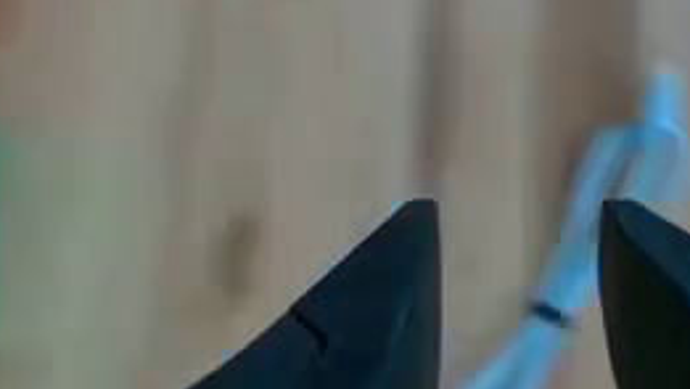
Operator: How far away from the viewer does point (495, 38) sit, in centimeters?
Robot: 32.8 centimeters.
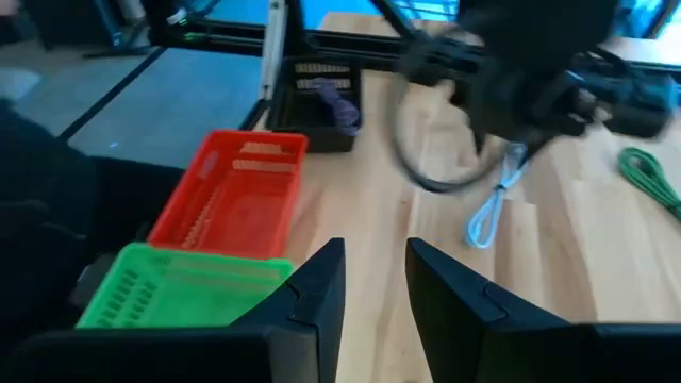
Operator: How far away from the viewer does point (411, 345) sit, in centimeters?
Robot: 29.5 centimeters.
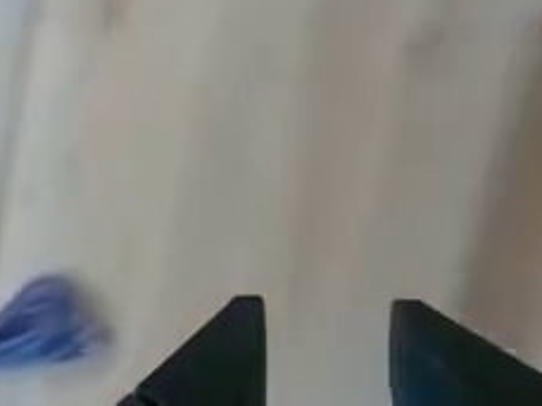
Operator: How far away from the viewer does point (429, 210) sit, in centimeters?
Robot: 31.9 centimeters.
